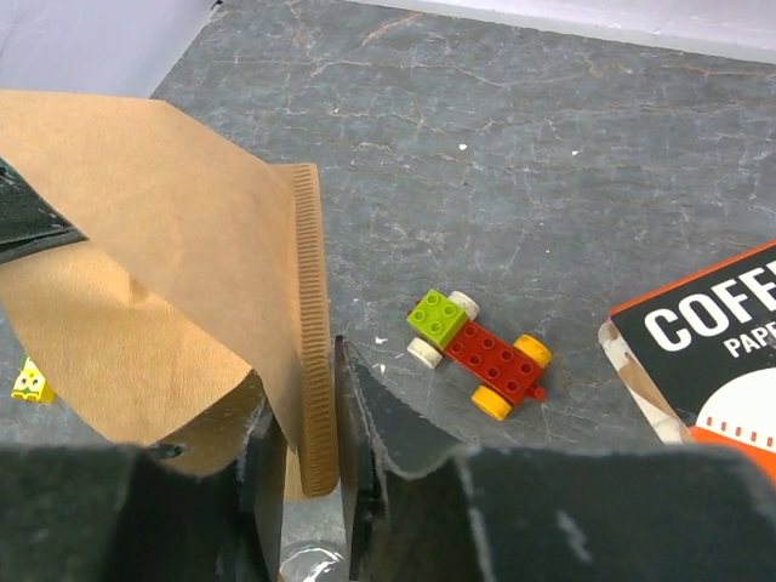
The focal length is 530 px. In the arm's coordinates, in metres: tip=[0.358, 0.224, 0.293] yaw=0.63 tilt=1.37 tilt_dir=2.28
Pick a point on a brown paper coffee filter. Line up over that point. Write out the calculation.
Brown paper coffee filter: at (228, 284)
Going straight down, the gripper lands at: (312, 351)
Gap right in the image ≈ 0.001 m
Gap up in the image ≈ -0.001 m
Image right, in the arm's axes = (cos(yaw), sin(yaw)) = (cos(0.63), sin(0.63)) = (0.808, 0.589)
Image up, in the arm's axes = (-sin(yaw), cos(yaw)) = (-0.589, 0.808)
Move = gap right × image right + gap up × image up = 0.001 × (0.808, 0.589) + (-0.001) × (-0.589, 0.808) = (0.001, 0.000) m
New position = tip + move = (0.358, 0.224) + (0.001, 0.000) = (0.359, 0.224) m
Length of the move = √(0.001² + 0.000²) = 0.001 m
Lined up before moving (within 0.02 m)? 0.001 < 0.02, so yes
